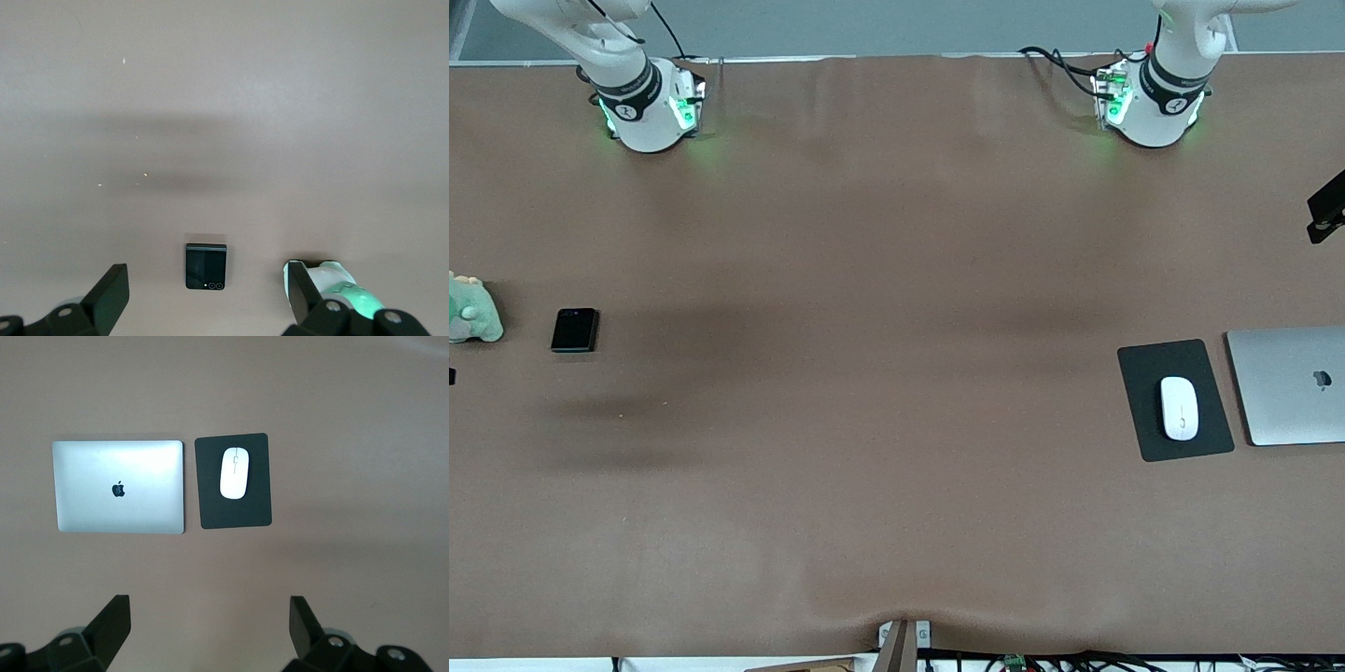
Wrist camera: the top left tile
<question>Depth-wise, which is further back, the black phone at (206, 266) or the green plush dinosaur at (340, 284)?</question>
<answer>The black phone</answer>
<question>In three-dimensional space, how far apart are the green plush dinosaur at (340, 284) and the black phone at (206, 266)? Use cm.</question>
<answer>Around 21.9 centimetres</answer>
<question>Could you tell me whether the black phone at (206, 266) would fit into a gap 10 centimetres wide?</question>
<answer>Yes</answer>
